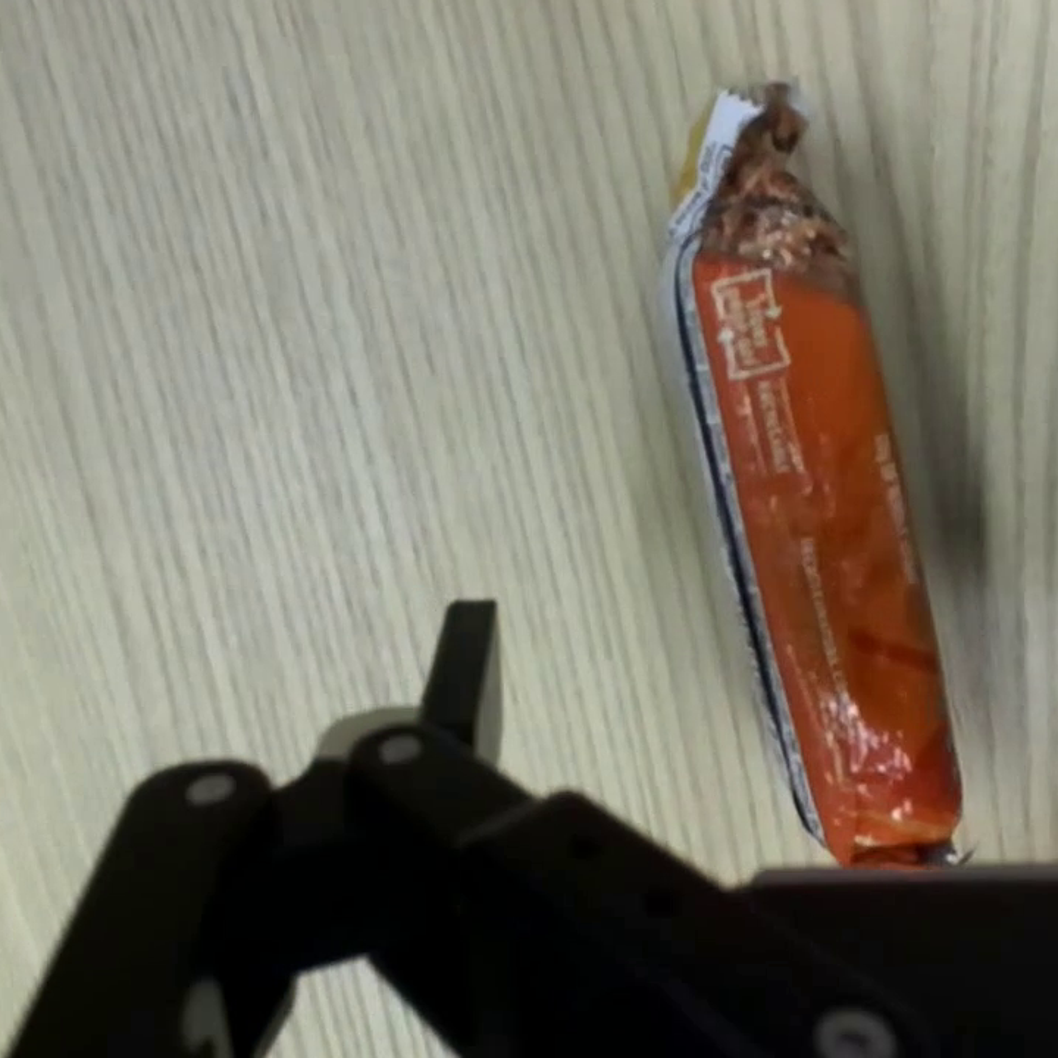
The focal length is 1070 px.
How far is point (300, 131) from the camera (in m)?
0.194
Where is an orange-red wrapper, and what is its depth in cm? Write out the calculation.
Pixel: (763, 310)
Edges: (709, 504), (899, 461)
Size in pixels = √((899 − 709)² + (504 − 461)²) = 195 px
True size ≈ 2.8 cm
Depth = focal length × true size ÷ size in pixels = 1070 × 2.8 ÷ 195 = 15.4 cm
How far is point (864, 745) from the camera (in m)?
0.160
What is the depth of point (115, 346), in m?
0.210
